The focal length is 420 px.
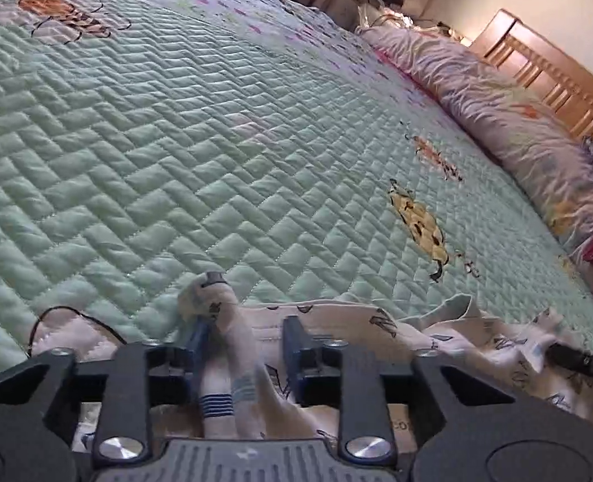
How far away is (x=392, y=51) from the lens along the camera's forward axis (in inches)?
52.70

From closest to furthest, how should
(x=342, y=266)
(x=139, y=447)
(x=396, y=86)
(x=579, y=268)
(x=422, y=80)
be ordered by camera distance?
1. (x=139, y=447)
2. (x=342, y=266)
3. (x=579, y=268)
4. (x=396, y=86)
5. (x=422, y=80)

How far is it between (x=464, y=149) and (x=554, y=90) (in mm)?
897

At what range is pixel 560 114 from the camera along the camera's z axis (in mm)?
1355

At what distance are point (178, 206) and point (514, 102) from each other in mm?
1191

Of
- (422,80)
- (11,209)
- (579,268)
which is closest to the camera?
(11,209)

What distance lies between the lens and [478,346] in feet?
0.879

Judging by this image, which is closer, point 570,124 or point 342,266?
point 342,266

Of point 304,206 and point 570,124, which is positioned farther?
point 570,124

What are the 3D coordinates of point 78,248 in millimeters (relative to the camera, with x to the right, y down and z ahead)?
(-93, 4, 164)

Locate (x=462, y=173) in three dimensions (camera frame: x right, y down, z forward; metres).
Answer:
(0.298, -0.116, 0.705)

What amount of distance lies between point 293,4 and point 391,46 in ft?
1.231

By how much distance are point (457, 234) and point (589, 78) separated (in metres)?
1.399

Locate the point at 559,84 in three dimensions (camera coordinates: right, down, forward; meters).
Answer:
(1.064, -0.595, 1.357)

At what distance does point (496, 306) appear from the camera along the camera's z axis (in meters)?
0.380

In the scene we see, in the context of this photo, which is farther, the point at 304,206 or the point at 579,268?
the point at 579,268

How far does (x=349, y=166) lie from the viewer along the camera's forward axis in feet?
1.339

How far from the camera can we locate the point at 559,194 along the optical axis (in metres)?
0.878

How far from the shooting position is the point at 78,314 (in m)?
0.144

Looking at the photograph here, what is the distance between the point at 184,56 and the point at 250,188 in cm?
20.7

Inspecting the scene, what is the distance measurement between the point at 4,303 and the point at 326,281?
17.5 centimetres

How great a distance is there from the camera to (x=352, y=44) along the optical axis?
1.195 m

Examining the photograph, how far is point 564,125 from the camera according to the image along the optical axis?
105.6cm
